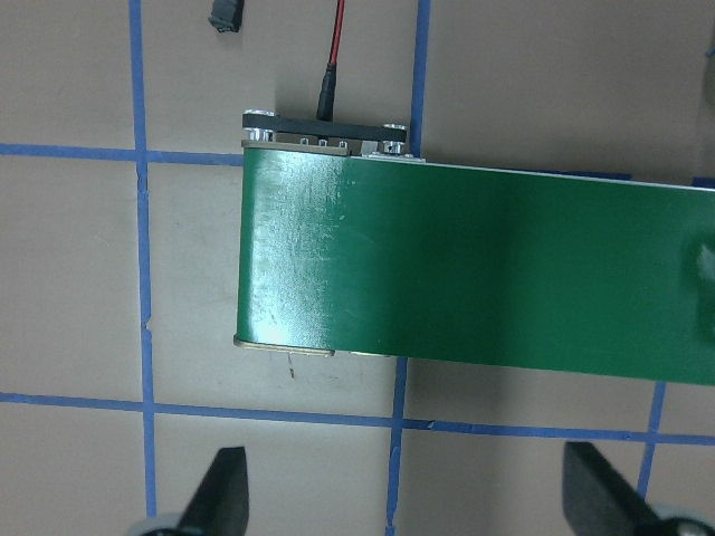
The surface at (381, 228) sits 0.389 metres from the camera.
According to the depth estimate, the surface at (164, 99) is 0.445 metres from the camera.
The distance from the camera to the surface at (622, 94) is 0.432 metres.
